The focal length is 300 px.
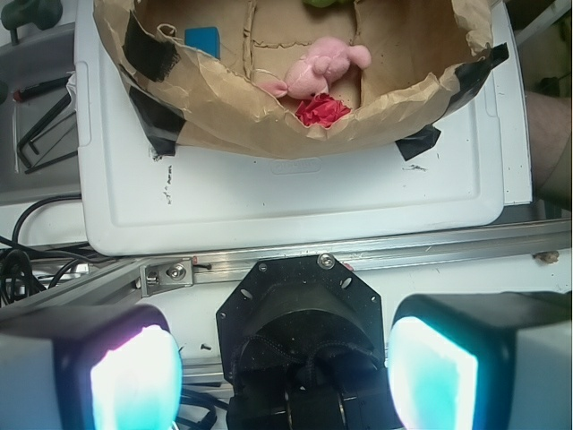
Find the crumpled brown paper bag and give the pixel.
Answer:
(260, 134)

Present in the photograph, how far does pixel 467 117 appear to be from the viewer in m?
0.280

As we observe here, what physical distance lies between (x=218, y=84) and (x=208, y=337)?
0.792ft

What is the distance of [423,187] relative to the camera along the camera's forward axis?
0.919 ft

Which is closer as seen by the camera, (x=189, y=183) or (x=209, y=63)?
(x=209, y=63)

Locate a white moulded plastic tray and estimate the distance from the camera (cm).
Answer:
(295,202), 28.3 cm

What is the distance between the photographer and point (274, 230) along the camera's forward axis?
0.283m

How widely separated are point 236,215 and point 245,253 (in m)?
0.038

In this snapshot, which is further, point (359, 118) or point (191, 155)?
point (191, 155)

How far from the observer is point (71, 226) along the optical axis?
12.54 inches

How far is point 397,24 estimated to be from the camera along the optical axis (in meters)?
0.277

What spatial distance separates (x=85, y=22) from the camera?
0.284 meters

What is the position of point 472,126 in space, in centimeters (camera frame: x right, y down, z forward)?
(19.8, -9.1, 28.0)

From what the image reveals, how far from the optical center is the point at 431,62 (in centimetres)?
26.9

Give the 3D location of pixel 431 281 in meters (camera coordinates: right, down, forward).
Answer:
(0.162, 0.063, 0.292)

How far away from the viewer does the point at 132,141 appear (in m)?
0.286

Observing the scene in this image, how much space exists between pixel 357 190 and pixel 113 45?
22.3cm

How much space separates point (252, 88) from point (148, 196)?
0.180m

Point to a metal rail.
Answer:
(376, 255)
